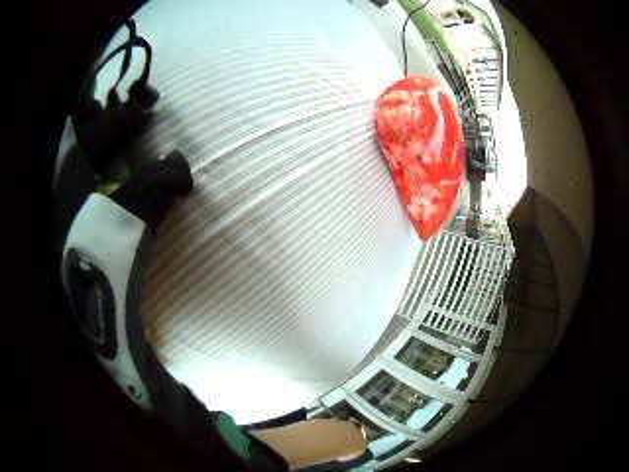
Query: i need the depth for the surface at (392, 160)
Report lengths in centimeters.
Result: Maybe 10.0 centimeters.
